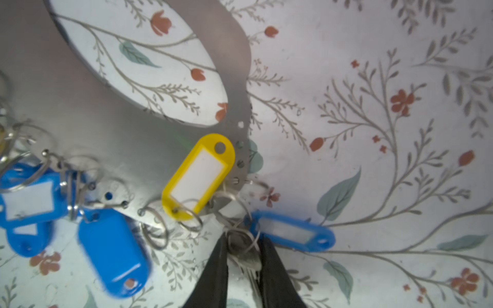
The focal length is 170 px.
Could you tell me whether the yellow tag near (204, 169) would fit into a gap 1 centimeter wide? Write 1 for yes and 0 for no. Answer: 0
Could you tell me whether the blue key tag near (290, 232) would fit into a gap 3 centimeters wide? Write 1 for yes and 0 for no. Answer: 1
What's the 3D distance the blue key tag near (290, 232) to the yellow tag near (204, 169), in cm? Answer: 5.9
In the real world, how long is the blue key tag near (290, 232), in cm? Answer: 4.9
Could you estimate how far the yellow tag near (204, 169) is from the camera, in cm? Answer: 9.2
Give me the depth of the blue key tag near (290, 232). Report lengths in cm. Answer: 9.9
